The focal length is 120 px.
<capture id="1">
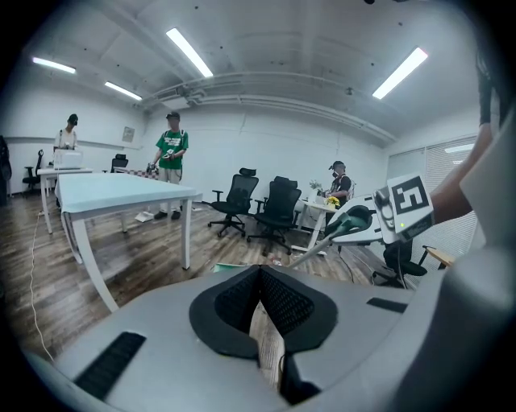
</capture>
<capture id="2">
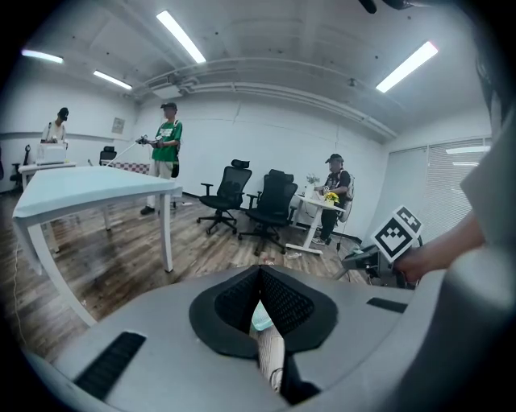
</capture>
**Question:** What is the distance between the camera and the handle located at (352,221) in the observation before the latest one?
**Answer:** 0.7 feet

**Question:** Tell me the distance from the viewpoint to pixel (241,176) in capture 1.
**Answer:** 7.2 feet

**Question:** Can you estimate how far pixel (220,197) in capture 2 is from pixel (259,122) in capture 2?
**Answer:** 6.4 feet

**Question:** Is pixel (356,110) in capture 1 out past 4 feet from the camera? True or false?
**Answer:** true

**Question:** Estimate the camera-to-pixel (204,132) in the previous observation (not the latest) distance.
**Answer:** 9.6 feet

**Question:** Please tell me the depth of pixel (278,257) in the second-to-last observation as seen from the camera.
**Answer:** 4.9 feet

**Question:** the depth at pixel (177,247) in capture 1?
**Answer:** 4.0 feet

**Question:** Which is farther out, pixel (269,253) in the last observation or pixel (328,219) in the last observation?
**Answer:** pixel (328,219) in the last observation

